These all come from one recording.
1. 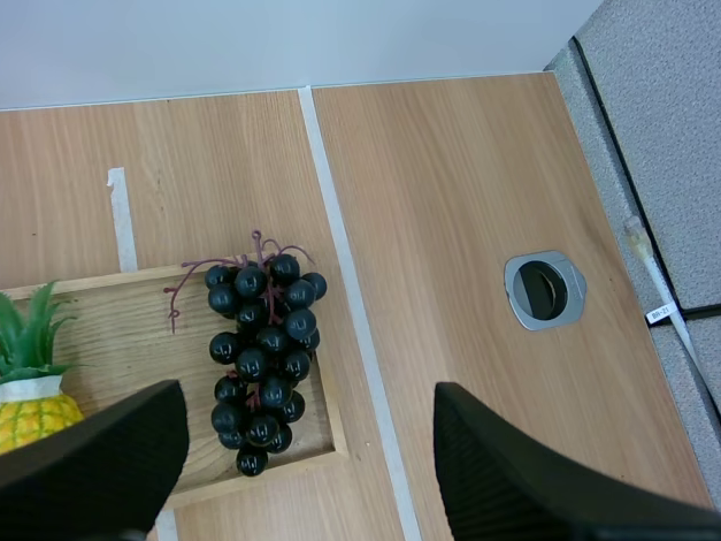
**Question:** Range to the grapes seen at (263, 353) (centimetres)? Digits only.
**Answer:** 27.7

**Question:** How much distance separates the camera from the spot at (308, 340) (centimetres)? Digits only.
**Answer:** 29.7

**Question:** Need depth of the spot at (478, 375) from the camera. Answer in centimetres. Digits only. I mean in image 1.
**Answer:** 36.9

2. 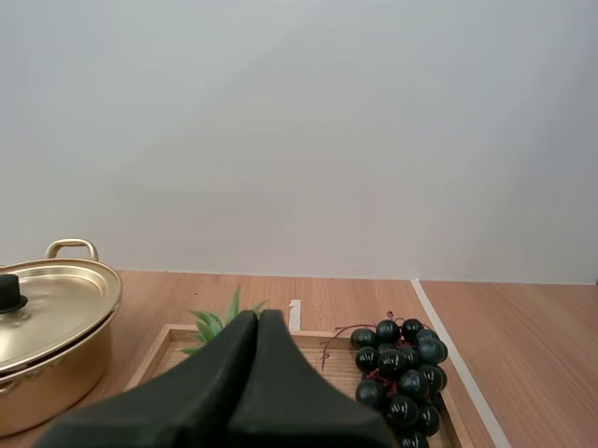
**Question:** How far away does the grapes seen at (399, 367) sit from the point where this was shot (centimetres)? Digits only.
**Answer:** 26.0

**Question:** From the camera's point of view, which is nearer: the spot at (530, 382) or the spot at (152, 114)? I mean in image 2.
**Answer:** spot at (530, 382)

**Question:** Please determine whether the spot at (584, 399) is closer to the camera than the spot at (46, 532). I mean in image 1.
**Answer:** no

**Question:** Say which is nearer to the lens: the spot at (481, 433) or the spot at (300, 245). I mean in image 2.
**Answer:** spot at (481, 433)

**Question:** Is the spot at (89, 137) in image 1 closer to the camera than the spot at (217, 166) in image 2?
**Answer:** yes

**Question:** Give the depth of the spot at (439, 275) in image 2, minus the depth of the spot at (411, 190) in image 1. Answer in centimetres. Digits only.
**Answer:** 10.6

